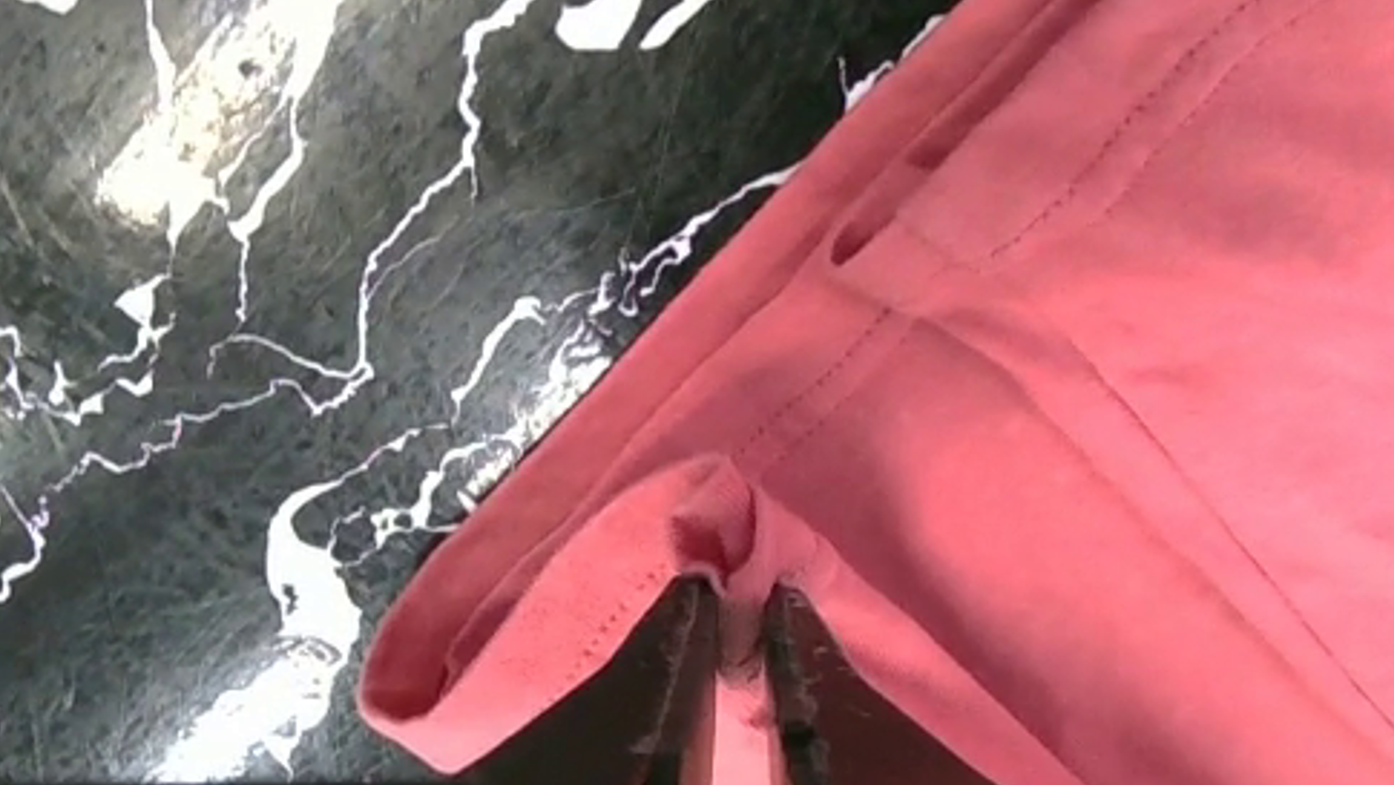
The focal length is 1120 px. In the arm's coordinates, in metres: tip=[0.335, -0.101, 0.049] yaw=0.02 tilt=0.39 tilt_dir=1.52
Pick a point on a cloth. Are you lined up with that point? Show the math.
Cloth: at (1182, 380)
Going straight down, the gripper lands at: (739, 563)
Gap right in the picture ≈ 0.069 m
Gap up in the picture ≈ 0.020 m
Picture right, in the arm's axes = (cos(yaw), sin(yaw)) = (cos(0.02), sin(0.02)) = (1.000, 0.020)
Picture up, in the arm's axes = (-sin(yaw), cos(yaw)) = (-0.020, 1.000)
Move = gap right · picture right + gap up · picture up = 0.069 · (1.000, 0.020) + 0.020 · (-0.020, 1.000) = (0.069, 0.021) m
New position = tip + move = (0.335, -0.101) + (0.069, 0.021) = (0.404, -0.080) m
Distance to move = √(0.069² + 0.021²) = 0.072 m
Lined up (within 0.02 m)? 0.072 ≥ 0.02, so no
